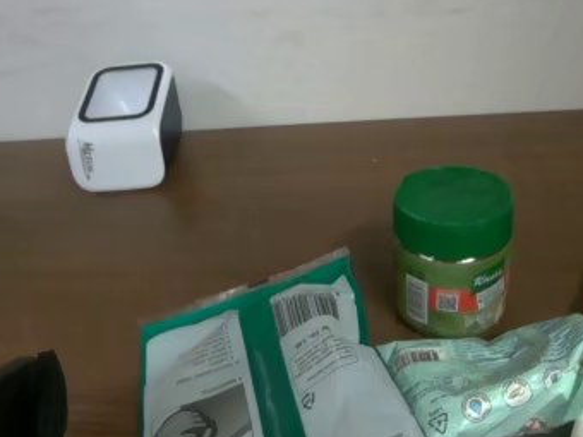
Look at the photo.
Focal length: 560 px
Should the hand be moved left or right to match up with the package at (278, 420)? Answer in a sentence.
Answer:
I'd say left.
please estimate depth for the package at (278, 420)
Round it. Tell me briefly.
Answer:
Maybe 26 cm.
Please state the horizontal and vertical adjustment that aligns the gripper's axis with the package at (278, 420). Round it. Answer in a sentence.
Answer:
Shift 2 cm left and 14 cm down.
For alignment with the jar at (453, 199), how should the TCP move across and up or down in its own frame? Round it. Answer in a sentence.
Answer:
It's 7 cm right and 6 cm down in the gripper's frame.
